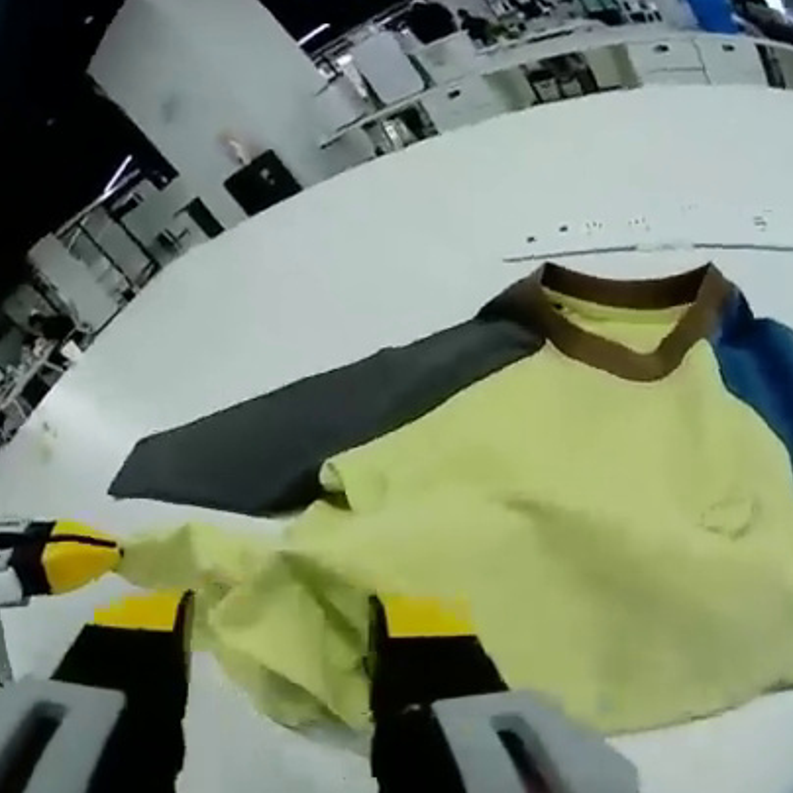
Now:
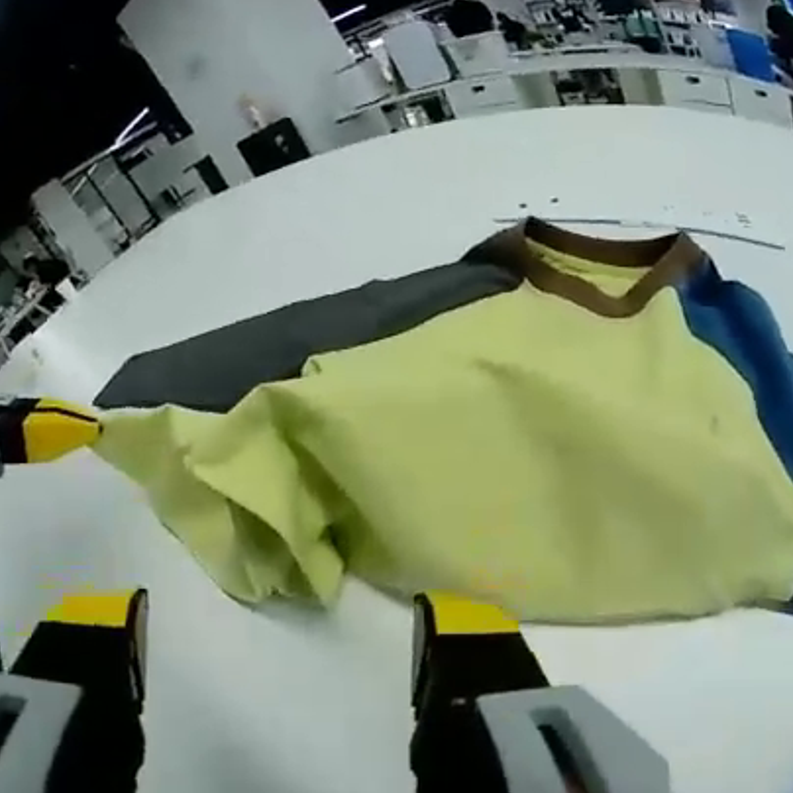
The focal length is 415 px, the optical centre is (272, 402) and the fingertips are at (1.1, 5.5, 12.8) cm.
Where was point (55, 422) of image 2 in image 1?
[74, 553]
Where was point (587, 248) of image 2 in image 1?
[609, 292]
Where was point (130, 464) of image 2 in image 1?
[156, 584]
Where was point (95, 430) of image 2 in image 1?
[116, 555]
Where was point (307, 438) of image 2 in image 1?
[331, 594]
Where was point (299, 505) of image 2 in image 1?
[327, 650]
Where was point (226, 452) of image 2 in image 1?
[252, 616]
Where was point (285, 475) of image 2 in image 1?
[312, 629]
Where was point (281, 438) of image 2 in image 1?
[306, 593]
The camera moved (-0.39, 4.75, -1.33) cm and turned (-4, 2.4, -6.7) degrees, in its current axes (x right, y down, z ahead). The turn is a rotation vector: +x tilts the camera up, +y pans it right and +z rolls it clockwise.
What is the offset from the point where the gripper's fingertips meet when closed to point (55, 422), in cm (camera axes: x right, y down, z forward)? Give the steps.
Same point in image 1: (74, 553)
Lens distortion: too large to triangulate
Depth by eye ≈ 21.9 cm
Right of the camera ≈ -12.7 cm
Down from the camera ≈ 1.2 cm
From the fingertips = (right, down, depth) - fingertips = (-12.7, 1.2, 21.9) - (1.1, 5.5, 12.8) = (-13.8, -4.3, 9.1) cm
If I closed now, would that point be between the fingertips? no
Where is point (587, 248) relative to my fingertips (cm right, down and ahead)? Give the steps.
Same point in image 1: (609, 292)
Lens distortion: too large to triangulate
Depth by eye ≈ 19.9 cm
Right of the camera ≈ 20.6 cm
Down from the camera ≈ -10.1 cm
From the fingertips = (right, down, depth) - fingertips = (20.6, -10.1, 19.9) - (1.1, 5.5, 12.8) = (19.5, -15.6, 7.1) cm
If I closed now, would that point be between the fingertips? no
